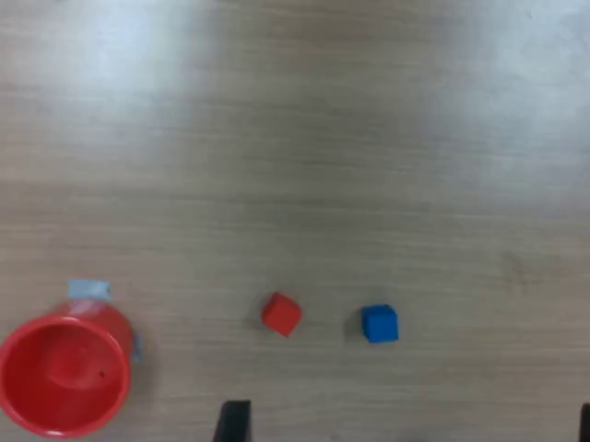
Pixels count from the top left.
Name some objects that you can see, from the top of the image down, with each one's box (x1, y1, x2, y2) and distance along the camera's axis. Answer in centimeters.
- blue tape piece: [68, 280, 112, 301]; 47.8 cm
- red cube: [262, 293, 302, 337]; 47.8 cm
- red cup: [0, 299, 134, 438]; 47.5 cm
- blue cube: [361, 305, 399, 343]; 49.5 cm
- blue tape piece: [131, 333, 143, 363]; 49.4 cm

